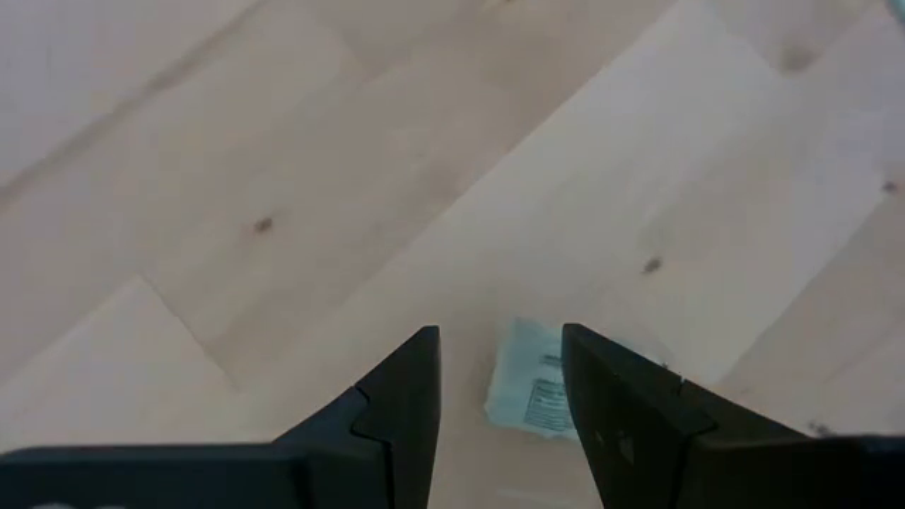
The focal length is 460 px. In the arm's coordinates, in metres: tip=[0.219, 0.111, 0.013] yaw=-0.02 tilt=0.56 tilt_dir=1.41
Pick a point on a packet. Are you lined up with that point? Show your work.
Packet: at (535, 385)
Where the gripper would land: (484, 342)
Gap right in the picture ≈ 0.013 m
Gap up in the picture ≈ -0.012 m
Picture right, in the arm's axes = (cos(yaw), sin(yaw)) = (cos(-0.02), sin(-0.02)) = (1.000, -0.020)
Picture up, in the arm's axes = (-sin(yaw), cos(yaw)) = (0.020, 1.000)
Move = gap right × picture right + gap up × picture up = 0.013 × (1.000, -0.020) + (-0.012) × (0.020, 1.000) = (0.013, -0.012) m
New position = tip + move = (0.219, 0.111) + (0.013, -0.012) = (0.232, 0.099) m
Distance to move = √(0.013² + (-0.012)²) = 0.018 m
Lined up (within 0.02 m)? 0.018 < 0.02, so yes
